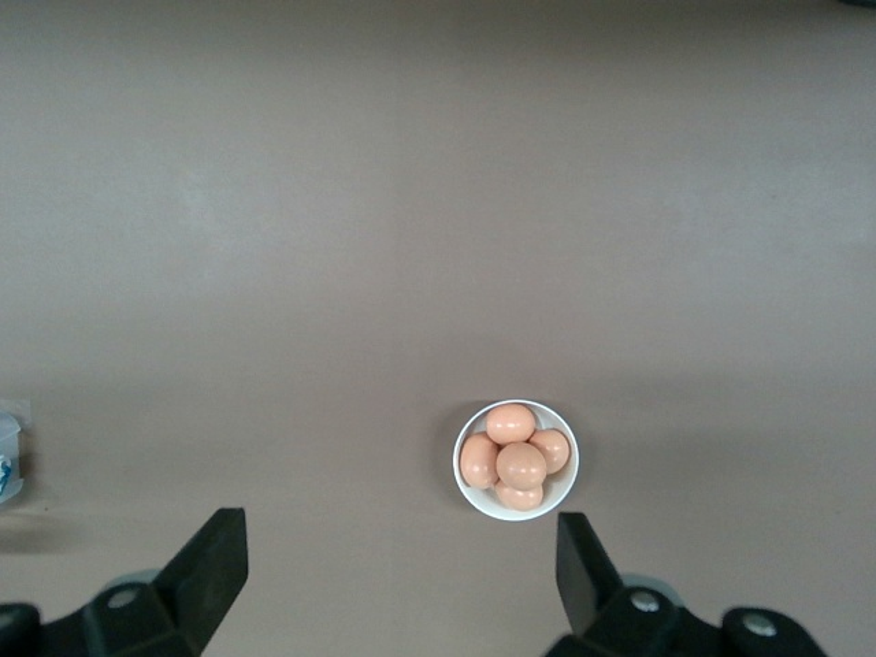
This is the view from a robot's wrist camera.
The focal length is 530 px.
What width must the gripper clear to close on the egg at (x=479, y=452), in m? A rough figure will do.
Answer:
0.03 m or so.
